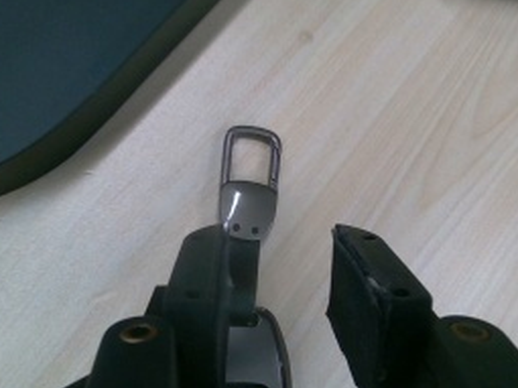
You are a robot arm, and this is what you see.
Prompt: How wide do my fingers need to spread to hold the small rectangular metal clasp @ (250, 167), in centimeters?
Response: 2.0cm.

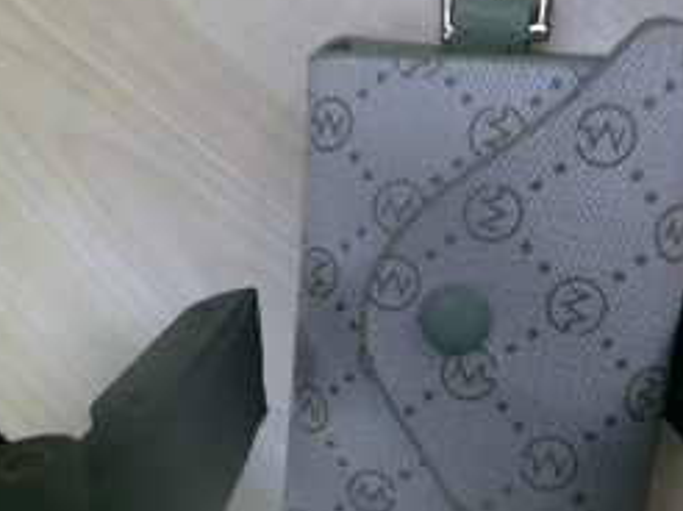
Prompt: How wide do my fingers need to spread to hold the round sage-green snap @ (453, 320), in centimeters?
Response: 1.0cm.

